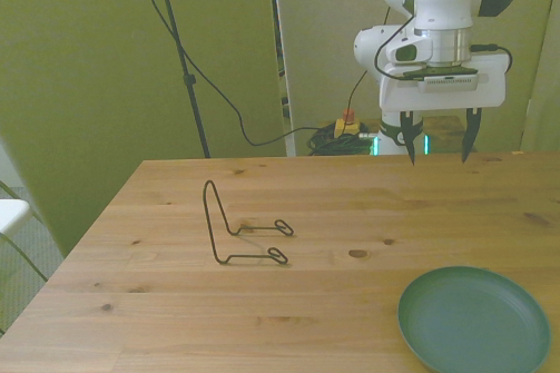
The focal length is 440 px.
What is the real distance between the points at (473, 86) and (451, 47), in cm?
8.1
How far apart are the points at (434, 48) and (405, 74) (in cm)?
5.8
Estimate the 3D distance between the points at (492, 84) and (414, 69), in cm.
12.5
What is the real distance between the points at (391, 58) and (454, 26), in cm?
9.9
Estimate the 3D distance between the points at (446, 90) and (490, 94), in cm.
6.8
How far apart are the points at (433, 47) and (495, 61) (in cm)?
10.5
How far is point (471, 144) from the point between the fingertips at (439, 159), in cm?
6.0
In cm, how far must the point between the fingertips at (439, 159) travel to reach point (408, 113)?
10.6
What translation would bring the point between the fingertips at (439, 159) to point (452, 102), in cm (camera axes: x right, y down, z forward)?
0.6, -8.6, -6.4
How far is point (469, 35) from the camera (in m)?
0.635
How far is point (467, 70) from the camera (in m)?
0.669
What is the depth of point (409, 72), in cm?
66.7
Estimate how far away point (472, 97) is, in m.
0.686
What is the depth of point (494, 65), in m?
0.662
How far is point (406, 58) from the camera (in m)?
0.651
